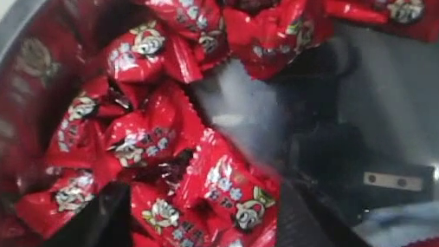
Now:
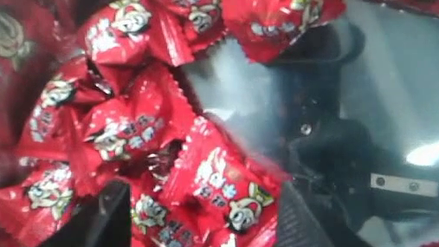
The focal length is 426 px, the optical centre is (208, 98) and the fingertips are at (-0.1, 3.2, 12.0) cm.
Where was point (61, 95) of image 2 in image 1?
[86, 110]
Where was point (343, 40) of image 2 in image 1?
[341, 57]
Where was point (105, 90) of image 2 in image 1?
[124, 105]
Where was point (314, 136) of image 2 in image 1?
[312, 141]
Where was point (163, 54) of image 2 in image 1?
[176, 73]
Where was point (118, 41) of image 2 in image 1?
[137, 62]
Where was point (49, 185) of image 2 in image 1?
[74, 191]
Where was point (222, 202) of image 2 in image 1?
[229, 204]
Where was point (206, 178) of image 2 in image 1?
[215, 182]
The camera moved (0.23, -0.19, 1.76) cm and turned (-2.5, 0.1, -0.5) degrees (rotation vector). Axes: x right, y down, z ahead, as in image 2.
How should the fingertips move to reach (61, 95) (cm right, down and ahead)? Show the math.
Match in image 1: (86, 110)
Lens distortion: small
With the camera's turn undone = (86, 110) rotated by (2.5, -0.1, 0.5) degrees = (85, 90)
Disparity in x = 85 - 61 = 24 px
Pixels from centre = 85 - 208 = -123 px
Depth = (focal length * move right - pixels from centre * move ahead) / disparity = (426 * 0.23 - (-123) * 1.76) / 24 = (97.98 - (-216.48)) / 24 = 314.46 / 24 = 13.1 cm
Right of the camera = (x - centre x) * depth / focal length = (61 - 208) * 13.1 / 426 = -4.5 cm
Down from the camera = (y - centre y) * depth / focal length = (95 - 98) * 13.1 / 426 = -0.1 cm
Offset = (right, down, depth) - fingertips = (-4.5, -0.1, 13.1) - (-0.1, 3.2, 12.0) = (-4.4, -3.3, 1.1) cm
Between the fingers? no
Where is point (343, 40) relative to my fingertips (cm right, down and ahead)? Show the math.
Match in image 1: (341, 57)
Lens distortion: small
With the camera's turn undone = (341, 57) rotated by (2.5, -0.1, 0.5) degrees = (341, 39)
Disparity in x = 341 - 343 = -2 px, too small to triangulate
Depth: about 13.1 cm
Right of the camera = (x - centre x) * depth / focal length = (343 - 208) * 13.1 / 426 = 4.2 cm
Down from the camera = (y - centre y) * depth / focal length = (40 - 98) * 13.1 / 426 = -1.8 cm
Offset = (right, down, depth) - fingertips = (4.2, -1.8, 13.1) - (-0.1, 3.2, 12.0) = (4.3, -5.0, 1.1) cm
Between the fingers? no
